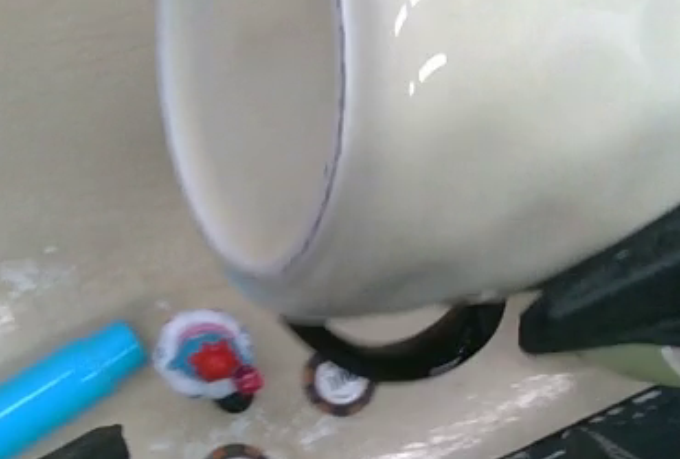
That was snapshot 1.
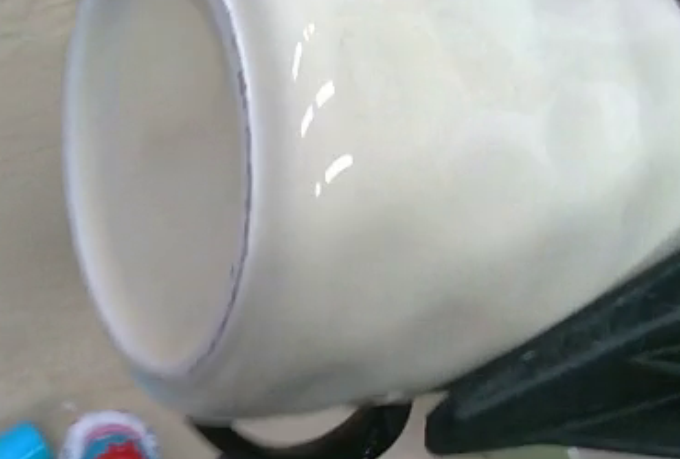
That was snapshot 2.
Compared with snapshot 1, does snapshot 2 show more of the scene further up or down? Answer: up
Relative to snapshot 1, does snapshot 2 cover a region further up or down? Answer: up
